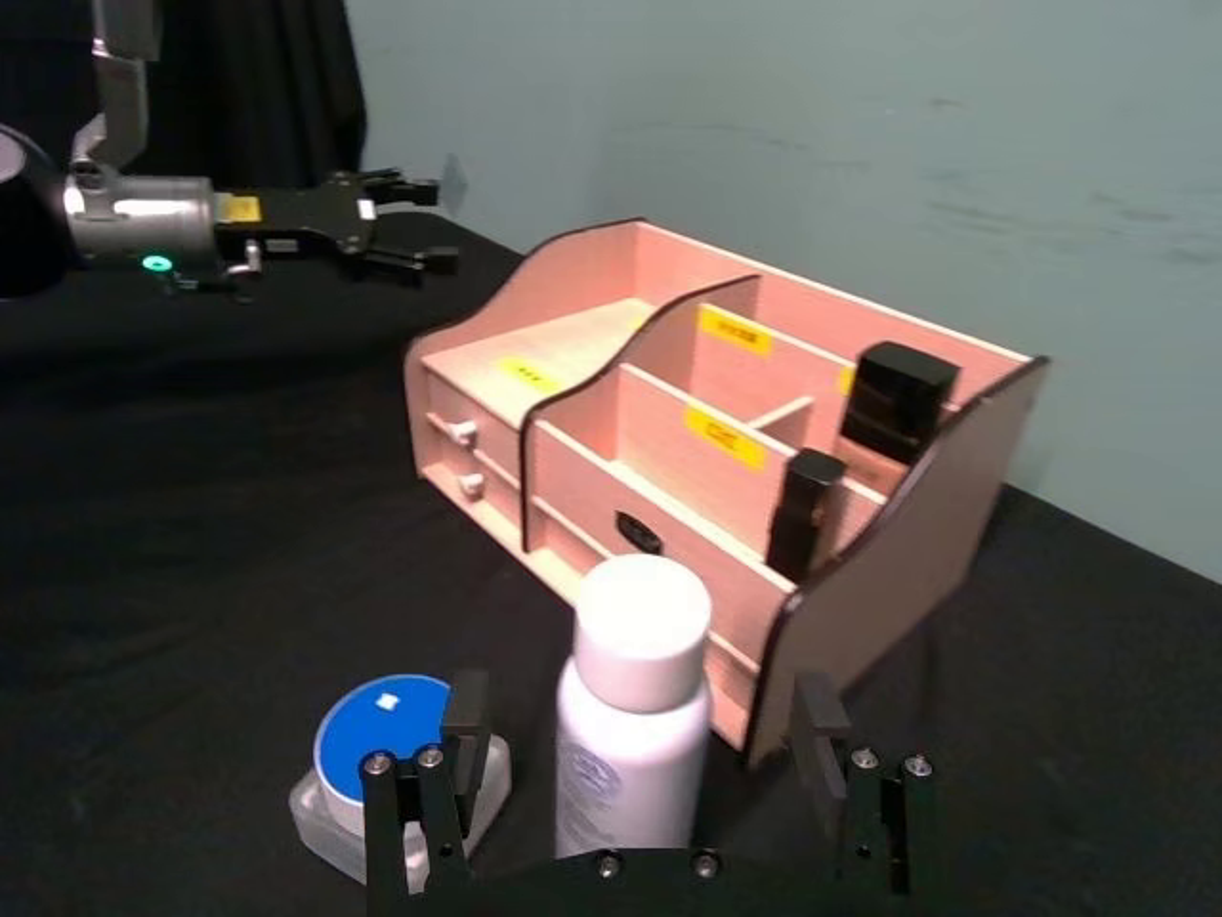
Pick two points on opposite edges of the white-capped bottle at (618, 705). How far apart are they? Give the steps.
Actual span ≈ 4.1 cm
Edge pixels: (558, 704), (708, 708)
Apparent span = √((708 − 558)² + (708 − 704)²) = 150 px
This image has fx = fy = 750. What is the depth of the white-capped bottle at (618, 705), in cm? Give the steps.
Distance from the camera = focal length × actual span / apparent span = 750 × 4.1 / 150 = 20.5 cm
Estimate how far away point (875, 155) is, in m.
0.513
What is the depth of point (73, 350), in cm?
61.6
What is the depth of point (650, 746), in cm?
19.6
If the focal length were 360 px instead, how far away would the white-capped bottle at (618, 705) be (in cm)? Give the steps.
Distance from the camera = focal length × actual span / apparent span = 360 × 4.1 / 150 = 9.8 cm
